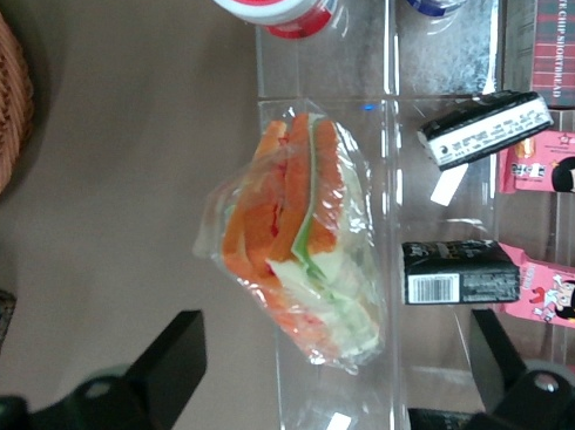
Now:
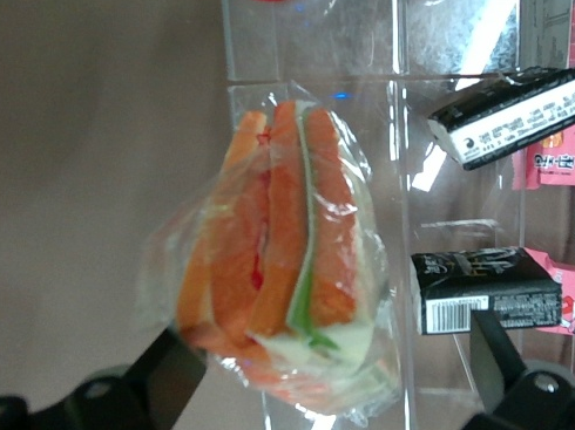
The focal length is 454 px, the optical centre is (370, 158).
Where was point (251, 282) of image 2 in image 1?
[271, 232]
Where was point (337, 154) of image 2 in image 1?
[335, 152]
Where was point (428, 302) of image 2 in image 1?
[410, 277]
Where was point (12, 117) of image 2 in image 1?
[81, 121]
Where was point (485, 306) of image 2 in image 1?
[456, 282]
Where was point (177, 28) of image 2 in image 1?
[217, 51]
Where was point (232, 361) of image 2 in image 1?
[257, 287]
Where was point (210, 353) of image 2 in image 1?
[242, 279]
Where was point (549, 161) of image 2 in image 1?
[523, 169]
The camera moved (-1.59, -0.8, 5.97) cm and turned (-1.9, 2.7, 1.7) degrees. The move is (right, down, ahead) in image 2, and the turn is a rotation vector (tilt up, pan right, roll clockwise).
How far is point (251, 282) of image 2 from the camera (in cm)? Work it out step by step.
Match in image 1: (271, 232)
Lens distortion: small
With the camera's turn undone = (271, 232) rotated by (1.9, -2.7, -1.7) degrees = (251, 221)
Parallax in y = 221 - 282 = -61 px
Pixels from centre = 221 - 158 = 63 px
Depth = (focal length * move down - pixels from centre * move ahead) / parallax = (454 * (-0.8) - 63 * 5.97) / (-61) = (-363.2 - 376.11) / (-61) = -739.31 / (-61) = 12.1 cm
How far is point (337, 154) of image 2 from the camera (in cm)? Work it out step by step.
Match in image 1: (335, 152)
Lens distortion: small
With the camera's turn undone = (335, 152) rotated by (1.9, -2.7, -1.7) degrees = (313, 138)
Parallax in x = 313 - 337 = -24 px
Pixels from centre = 313 - 370 = -57 px
Depth = (focal length * move right - pixels from centre * move ahead) / parallax = (454 * (-1.59) - (-57) * 5.97) / (-24) = (-721.86 - (-340.29)) / (-24) = -381.57 / (-24) = 15.9 cm
